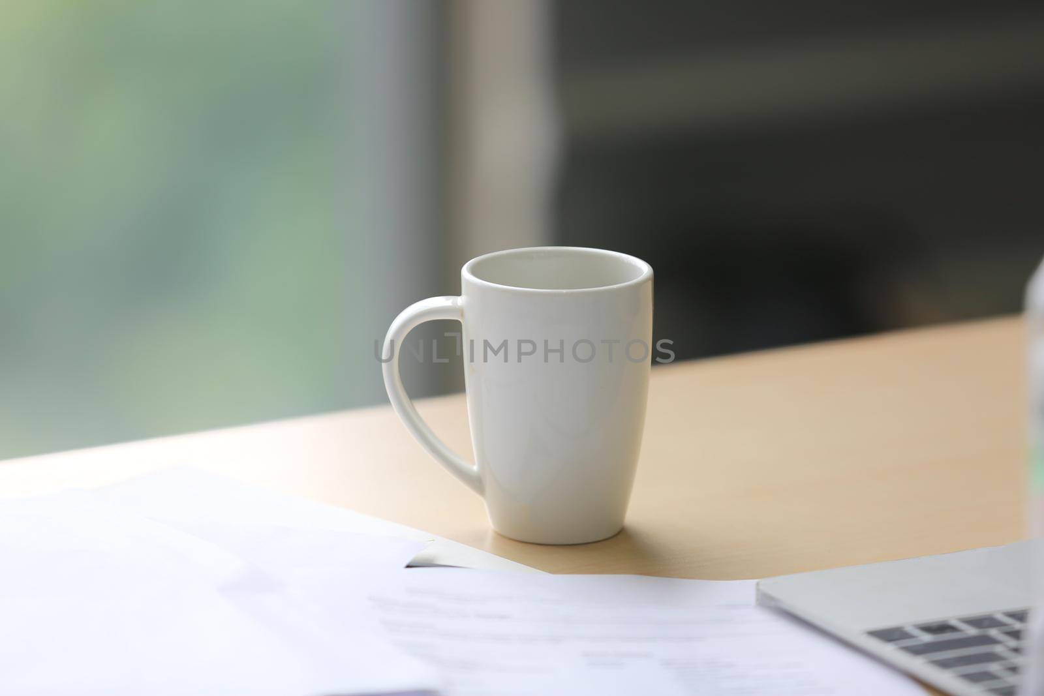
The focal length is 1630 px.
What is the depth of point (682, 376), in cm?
90.9
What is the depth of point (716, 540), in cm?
70.7
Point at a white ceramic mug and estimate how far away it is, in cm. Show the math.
Position in the image: (545, 386)
Opposite edges: (541, 248), (549, 543)
Size in pixels = sqrt((549 - 541)^2 + (543 - 248)^2) = 295 px
Actual size ≈ 12.4 cm
Distance = focal length * actual size / size in pixels = 1630 * 12.4 / 295 = 68.5 cm
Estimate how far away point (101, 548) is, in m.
0.65
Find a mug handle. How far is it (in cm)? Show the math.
Position in the image: (402, 396)
Opposite edges: (408, 307), (479, 495)
Size in pixels = sqrt((479 - 408)^2 + (495 - 307)^2) = 201 px
Actual size ≈ 8.8 cm
Distance = focal length * actual size / size in pixels = 1630 * 8.8 / 201 = 71.4 cm
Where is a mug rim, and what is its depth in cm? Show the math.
Position in the image: (558, 248)
Opposite edges: (460, 269), (650, 269)
Size in pixels = 650 - 460 = 190 px
Actual size ≈ 8.1 cm
Distance = focal length * actual size / size in pixels = 1630 * 8.1 / 190 = 69.5 cm
